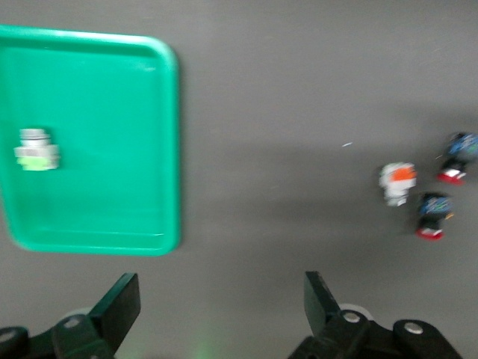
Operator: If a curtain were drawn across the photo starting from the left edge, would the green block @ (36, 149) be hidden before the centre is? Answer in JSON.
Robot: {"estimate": "yes"}
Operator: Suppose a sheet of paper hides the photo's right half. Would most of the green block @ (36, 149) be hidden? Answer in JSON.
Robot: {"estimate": "no"}
